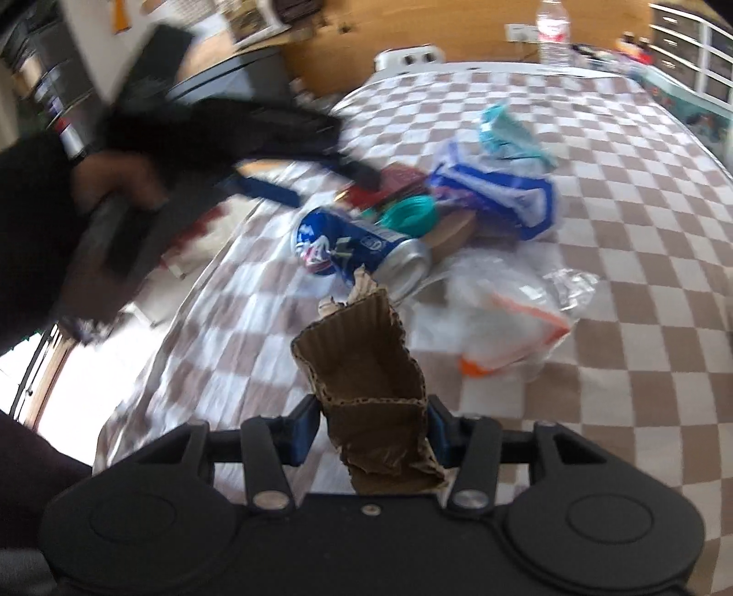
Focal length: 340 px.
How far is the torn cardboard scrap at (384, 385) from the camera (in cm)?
13.3
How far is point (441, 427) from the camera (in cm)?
9.9
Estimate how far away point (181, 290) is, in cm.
157.9
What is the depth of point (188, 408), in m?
0.23
